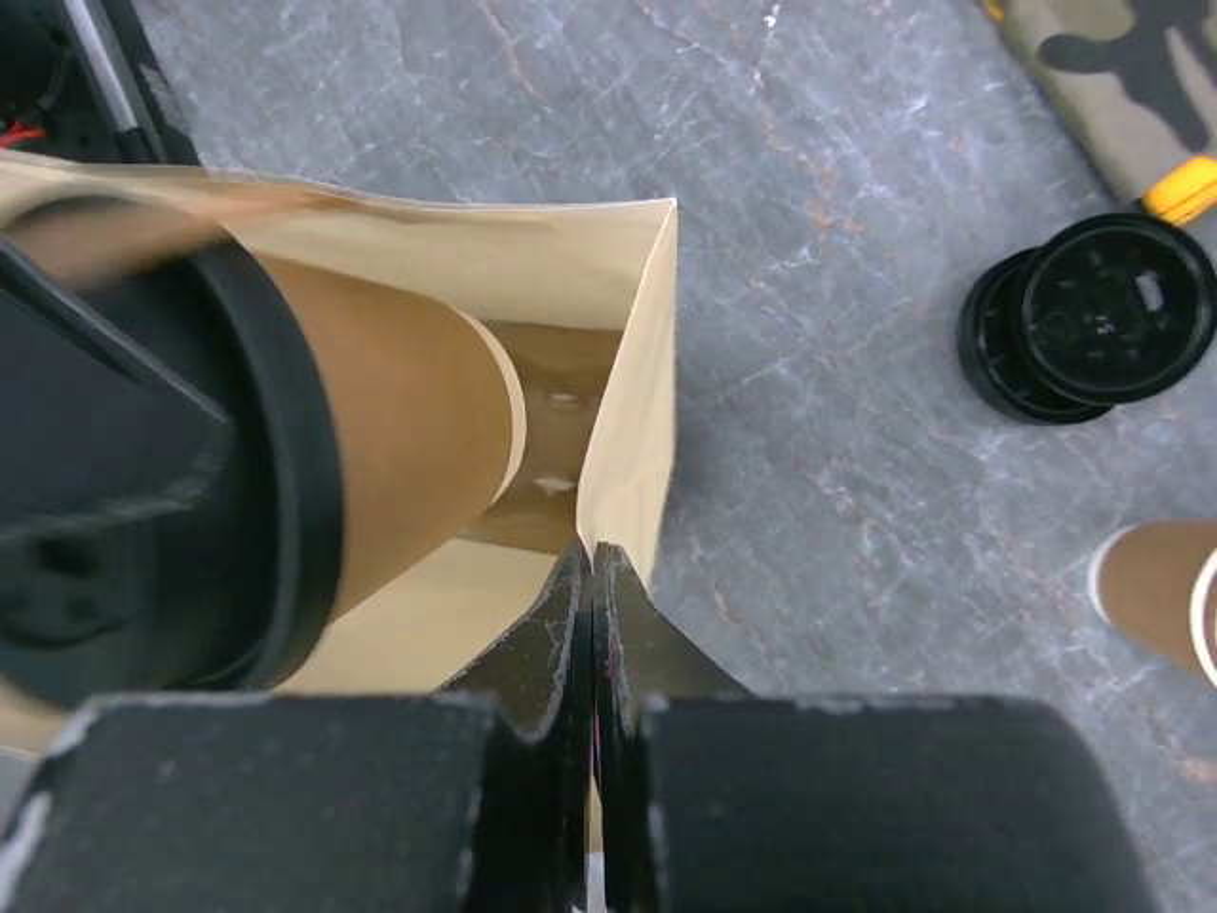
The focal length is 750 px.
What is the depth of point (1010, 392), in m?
0.36
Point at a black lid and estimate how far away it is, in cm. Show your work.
Location: (1113, 328)
Edge pixels: (1116, 213), (1116, 404)
Size in pixels = 404 - 213 = 191 px
Physical size ≈ 9.0 cm
Distance = focal length * physical size / size in pixels = 750 * 9.0 / 191 = 35.3 cm
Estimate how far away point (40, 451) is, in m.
0.08
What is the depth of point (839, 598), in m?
0.40
